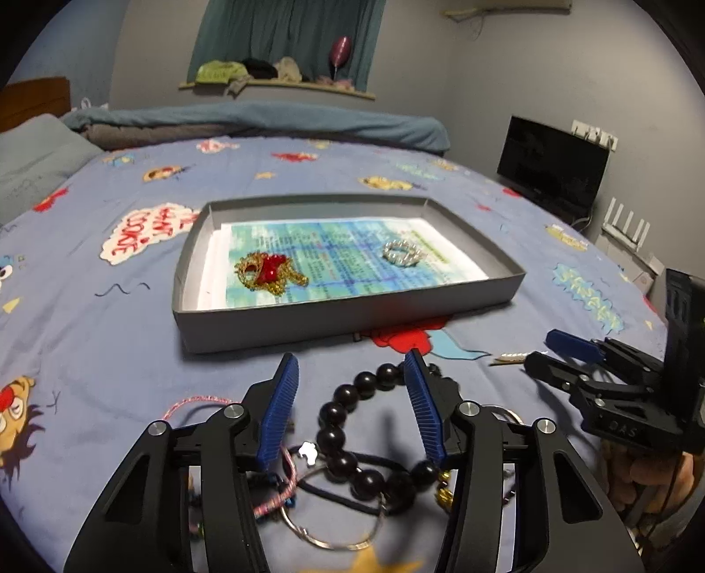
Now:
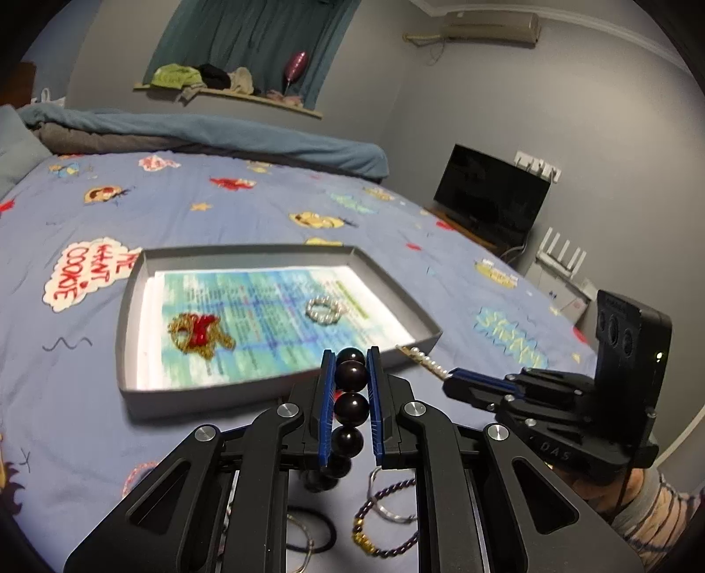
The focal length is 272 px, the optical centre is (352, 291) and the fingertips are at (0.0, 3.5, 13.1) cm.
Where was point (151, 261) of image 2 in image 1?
[217, 213]
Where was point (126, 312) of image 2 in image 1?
[189, 254]
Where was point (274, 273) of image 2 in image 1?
[347, 223]
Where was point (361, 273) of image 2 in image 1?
[437, 224]
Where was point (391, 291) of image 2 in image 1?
[469, 238]
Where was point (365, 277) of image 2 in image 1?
[441, 227]
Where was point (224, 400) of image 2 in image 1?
[293, 331]
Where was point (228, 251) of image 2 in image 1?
[298, 201]
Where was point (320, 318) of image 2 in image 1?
[398, 260]
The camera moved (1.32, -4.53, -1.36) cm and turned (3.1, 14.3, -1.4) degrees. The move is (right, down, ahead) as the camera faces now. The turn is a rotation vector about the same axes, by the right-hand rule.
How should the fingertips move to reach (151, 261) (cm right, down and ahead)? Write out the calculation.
In image 1: (217, 213)
Lens distortion: too large to triangulate
Estimated depth ≈ 24.7 cm
Right of the camera ≈ -23.0 cm
Down from the camera ≈ -3.4 cm
Offset = (right, down, depth) - fingertips = (-23.0, -3.4, 24.7) - (0.0, 3.5, 13.1) = (-23.0, -6.9, 11.6) cm
Between the fingers? no
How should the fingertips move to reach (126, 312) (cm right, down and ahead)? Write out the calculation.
In image 1: (189, 254)
Lens distortion: too large to triangulate
Estimated depth ≈ 17.3 cm
Right of the camera ≈ -19.4 cm
Down from the camera ≈ 1.8 cm
Offset = (right, down, depth) - fingertips = (-19.4, 1.8, 17.3) - (0.0, 3.5, 13.1) = (-19.4, -1.7, 4.2) cm
Between the fingers? no
